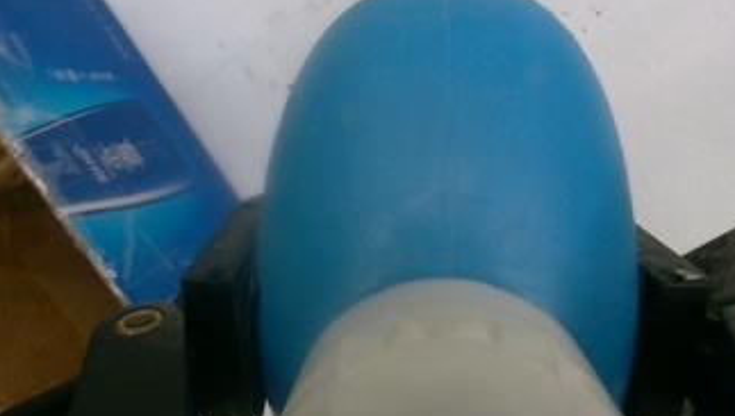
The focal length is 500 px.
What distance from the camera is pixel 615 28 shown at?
32.8 centimetres

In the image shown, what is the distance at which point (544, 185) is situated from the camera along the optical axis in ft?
0.24

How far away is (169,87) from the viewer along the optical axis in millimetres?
357

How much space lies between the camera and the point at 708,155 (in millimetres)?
346

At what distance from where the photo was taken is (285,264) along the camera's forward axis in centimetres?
7.7

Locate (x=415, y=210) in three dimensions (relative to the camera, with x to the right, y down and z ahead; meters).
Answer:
(0.007, 0.000, 0.071)

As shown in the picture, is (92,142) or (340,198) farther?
(92,142)

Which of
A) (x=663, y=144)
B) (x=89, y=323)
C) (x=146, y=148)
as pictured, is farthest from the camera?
(x=663, y=144)

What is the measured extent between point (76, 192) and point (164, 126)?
4.63 inches

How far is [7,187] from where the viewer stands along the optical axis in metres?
0.30

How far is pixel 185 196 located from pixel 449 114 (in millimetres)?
261

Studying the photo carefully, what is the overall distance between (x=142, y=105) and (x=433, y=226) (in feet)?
0.97

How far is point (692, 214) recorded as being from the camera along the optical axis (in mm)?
358

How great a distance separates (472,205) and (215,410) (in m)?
0.05

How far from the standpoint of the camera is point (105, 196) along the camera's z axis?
9.28 inches

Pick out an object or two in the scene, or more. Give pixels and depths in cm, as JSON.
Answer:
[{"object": "bottle", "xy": [442, 148], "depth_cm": 7.2}, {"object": "box", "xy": [10, 203], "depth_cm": 30.2}]

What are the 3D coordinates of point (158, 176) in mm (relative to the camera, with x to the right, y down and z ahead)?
(-122, -19, 286)

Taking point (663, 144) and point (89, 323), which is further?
point (663, 144)
